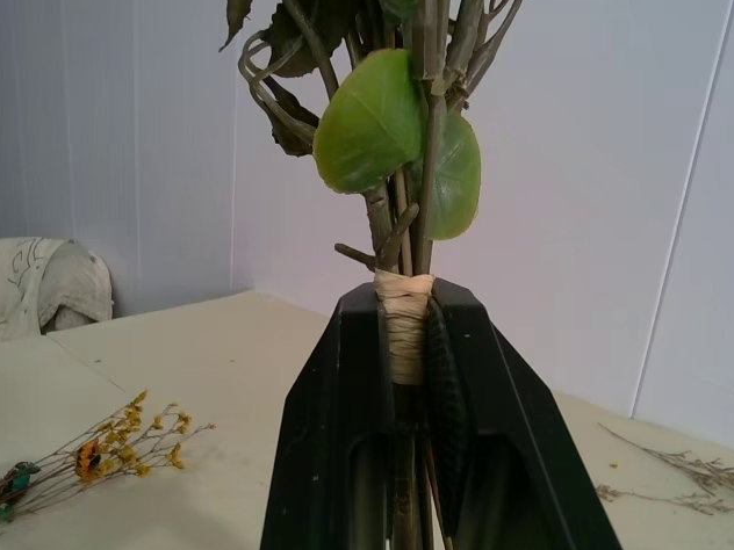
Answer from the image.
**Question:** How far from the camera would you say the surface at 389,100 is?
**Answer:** approximately 8 cm

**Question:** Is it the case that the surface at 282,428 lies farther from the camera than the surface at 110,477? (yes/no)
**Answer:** no

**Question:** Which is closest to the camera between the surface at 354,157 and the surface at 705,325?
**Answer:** the surface at 354,157

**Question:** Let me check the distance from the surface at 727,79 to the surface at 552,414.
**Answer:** approximately 63 cm

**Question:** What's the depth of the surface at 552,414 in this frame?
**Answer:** approximately 6 cm

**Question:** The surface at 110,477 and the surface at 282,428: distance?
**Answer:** approximately 42 cm

